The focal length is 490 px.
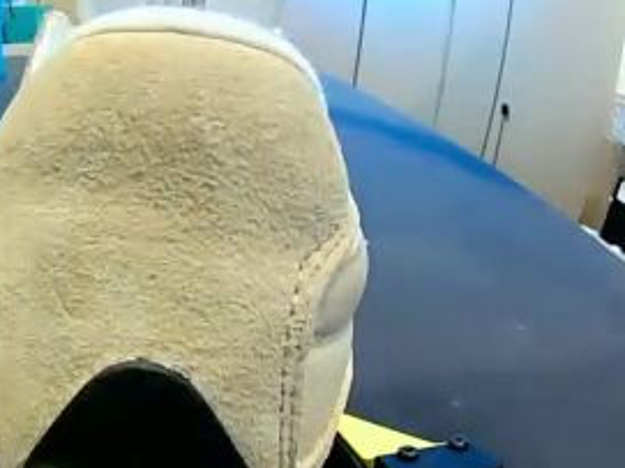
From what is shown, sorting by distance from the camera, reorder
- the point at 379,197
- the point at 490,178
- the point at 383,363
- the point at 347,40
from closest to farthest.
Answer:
the point at 383,363, the point at 379,197, the point at 490,178, the point at 347,40

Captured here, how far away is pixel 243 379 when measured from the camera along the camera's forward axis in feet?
0.222

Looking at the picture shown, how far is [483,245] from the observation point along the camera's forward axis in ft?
1.120

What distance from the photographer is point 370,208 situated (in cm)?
35.9

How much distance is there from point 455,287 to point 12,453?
0.824 feet

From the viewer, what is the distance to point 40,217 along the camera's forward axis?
0.203 ft

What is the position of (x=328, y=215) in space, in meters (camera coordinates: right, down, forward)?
(0.003, -0.003, 0.075)

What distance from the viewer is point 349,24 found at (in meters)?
2.117

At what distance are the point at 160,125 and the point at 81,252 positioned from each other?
21 mm

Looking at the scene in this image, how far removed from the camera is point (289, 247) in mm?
71

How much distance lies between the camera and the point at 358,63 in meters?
2.194

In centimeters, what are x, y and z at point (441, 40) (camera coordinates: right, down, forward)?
(65.6, -87.7, 212.5)

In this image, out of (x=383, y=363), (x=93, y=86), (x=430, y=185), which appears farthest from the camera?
(x=430, y=185)

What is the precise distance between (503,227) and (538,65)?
2320 mm

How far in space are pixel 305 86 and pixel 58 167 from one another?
0.039m

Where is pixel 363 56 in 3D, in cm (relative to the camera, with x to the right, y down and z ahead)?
(27.3, -81.2, 218.1)

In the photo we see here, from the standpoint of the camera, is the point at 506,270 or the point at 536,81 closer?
the point at 506,270

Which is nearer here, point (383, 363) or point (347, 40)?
point (383, 363)

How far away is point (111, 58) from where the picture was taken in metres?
0.060

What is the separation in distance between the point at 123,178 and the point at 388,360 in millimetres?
163

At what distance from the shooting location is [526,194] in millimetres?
493

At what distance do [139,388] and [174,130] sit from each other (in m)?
0.036
